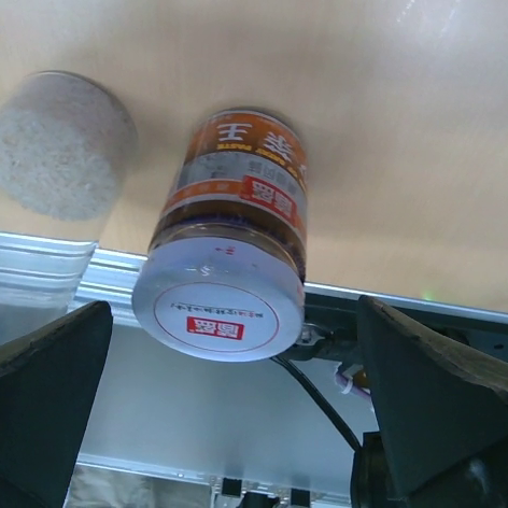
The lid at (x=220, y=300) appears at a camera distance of 5.5 inches.
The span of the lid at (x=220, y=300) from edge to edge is 2.2 inches.
